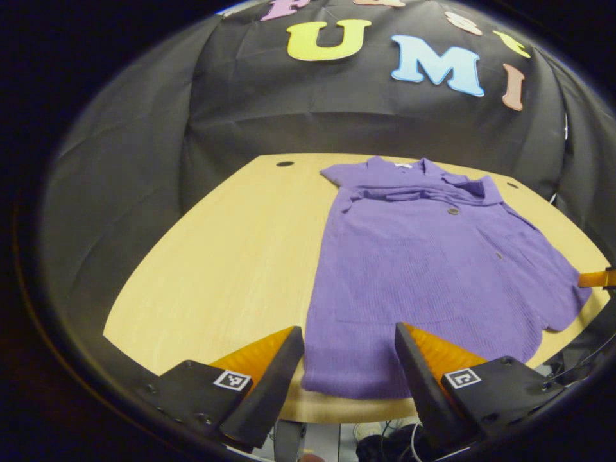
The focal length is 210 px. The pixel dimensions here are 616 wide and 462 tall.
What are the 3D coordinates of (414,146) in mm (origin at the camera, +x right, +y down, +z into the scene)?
(392, -379, 653)

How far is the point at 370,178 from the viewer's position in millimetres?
427

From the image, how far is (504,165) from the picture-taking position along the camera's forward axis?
22.08 inches

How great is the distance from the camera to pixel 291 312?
20.9 centimetres

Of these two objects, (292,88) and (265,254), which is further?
(292,88)

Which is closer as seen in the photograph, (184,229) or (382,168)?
(184,229)

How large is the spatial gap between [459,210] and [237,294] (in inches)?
16.78

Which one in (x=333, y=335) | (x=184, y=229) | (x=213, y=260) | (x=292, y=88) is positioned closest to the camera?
(x=333, y=335)

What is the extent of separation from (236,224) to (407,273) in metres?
0.295

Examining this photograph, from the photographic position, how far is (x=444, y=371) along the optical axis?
0.207 feet

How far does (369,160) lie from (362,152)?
0.217 metres

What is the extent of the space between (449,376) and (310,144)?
836 millimetres

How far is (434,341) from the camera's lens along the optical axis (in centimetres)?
9.6

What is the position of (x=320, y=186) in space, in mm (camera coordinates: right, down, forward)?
(27, -119, 474)

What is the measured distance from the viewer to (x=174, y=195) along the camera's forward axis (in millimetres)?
830

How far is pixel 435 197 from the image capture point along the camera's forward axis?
0.366 m

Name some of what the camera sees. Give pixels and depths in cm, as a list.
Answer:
- light wooden table [219,256]: 29.3 cm
- purple garment [425,269]: 22.9 cm

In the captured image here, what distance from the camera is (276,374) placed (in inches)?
3.31
